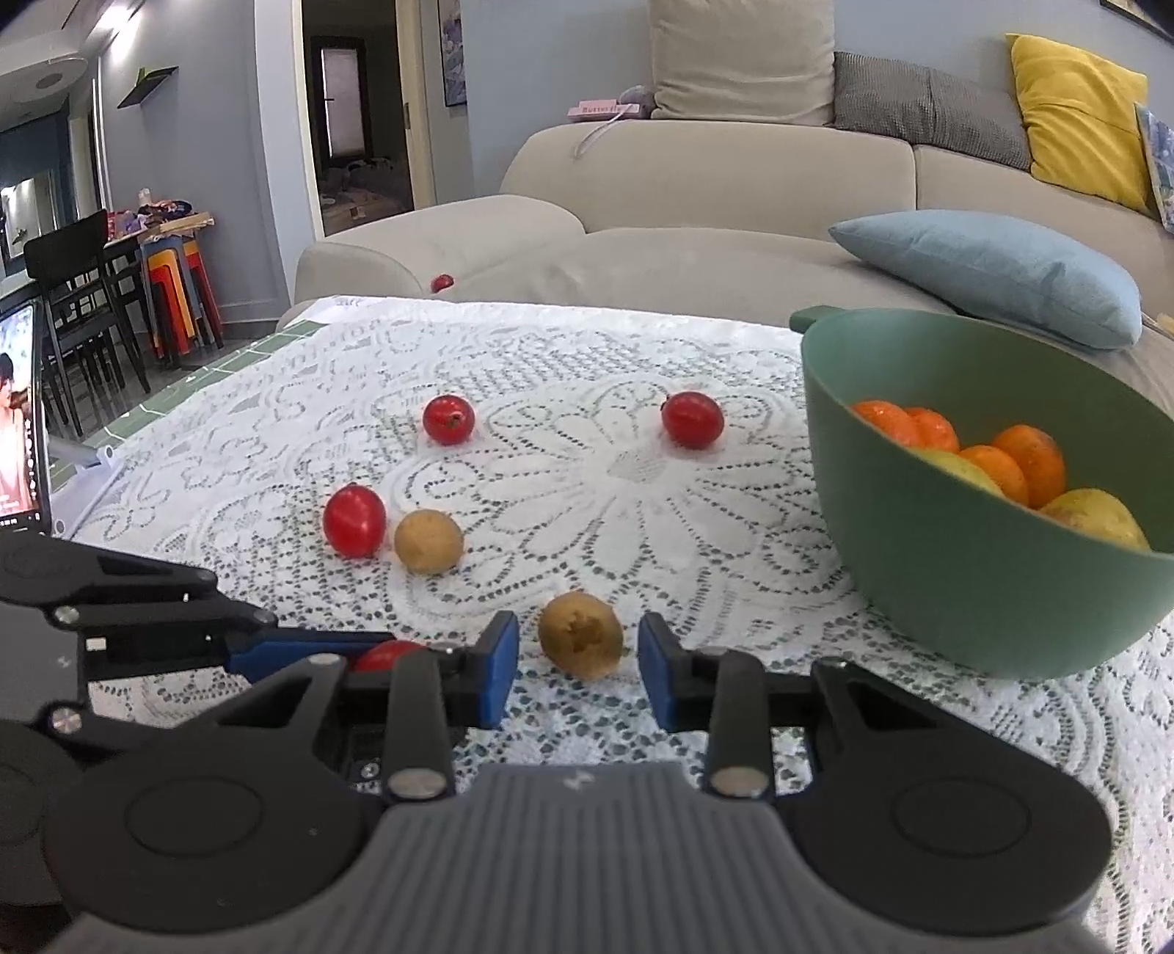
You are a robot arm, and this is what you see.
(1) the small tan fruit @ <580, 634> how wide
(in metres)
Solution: The width across the small tan fruit @ <580, 634> works out to 0.028 metres.
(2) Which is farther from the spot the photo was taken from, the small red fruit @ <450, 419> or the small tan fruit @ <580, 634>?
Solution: Ranking the small red fruit @ <450, 419> and the small tan fruit @ <580, 634> by depth, the farther comes out as the small red fruit.
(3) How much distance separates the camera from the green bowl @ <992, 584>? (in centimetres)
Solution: The depth of the green bowl @ <992, 584> is 11.4 centimetres.
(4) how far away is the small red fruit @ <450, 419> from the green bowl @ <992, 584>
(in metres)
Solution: The straight-line distance between the green bowl @ <992, 584> and the small red fruit @ <450, 419> is 0.264 metres.
